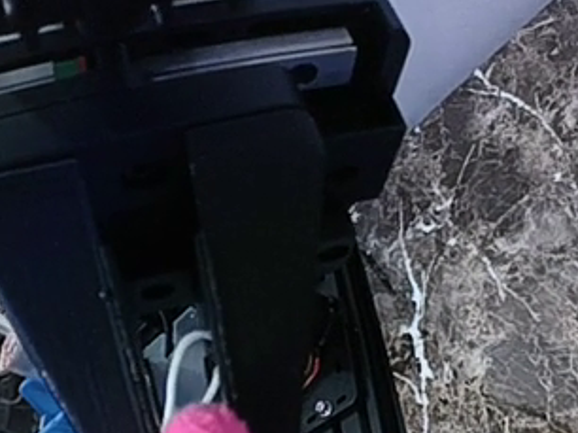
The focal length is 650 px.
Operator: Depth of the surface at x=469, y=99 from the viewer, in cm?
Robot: 60.4
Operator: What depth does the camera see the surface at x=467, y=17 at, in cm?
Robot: 59.2
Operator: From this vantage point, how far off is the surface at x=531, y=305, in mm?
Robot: 432
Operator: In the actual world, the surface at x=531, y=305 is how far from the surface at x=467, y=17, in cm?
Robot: 29.8
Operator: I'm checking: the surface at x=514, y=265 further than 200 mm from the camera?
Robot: Yes.
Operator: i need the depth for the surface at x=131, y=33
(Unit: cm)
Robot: 10.0
